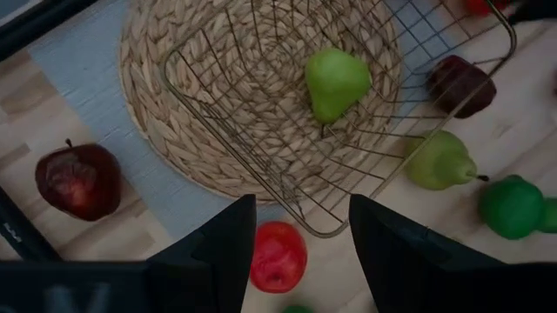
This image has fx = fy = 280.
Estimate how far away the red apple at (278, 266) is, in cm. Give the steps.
Real span ≈ 8.0 cm
Opposite edges: (274, 293), (285, 223)
Span in the image = √((285 − 274)² + (293 − 223)²) = 71 px
Depth = focal length × real span ÷ span in the image = 280 × 8.0 ÷ 71 = 31.5 cm
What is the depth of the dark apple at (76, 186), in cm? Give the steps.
Real span ≈ 7.8 cm
Opposite edges: (64, 212), (97, 145)
Span in the image = √((97 − 64)² + (212 − 145)²) = 75 px
Depth = focal length × real span ÷ span in the image = 280 × 7.8 ÷ 75 = 29.1 cm
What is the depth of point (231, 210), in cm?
8.7
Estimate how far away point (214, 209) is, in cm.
37.7
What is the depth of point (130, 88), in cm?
35.2
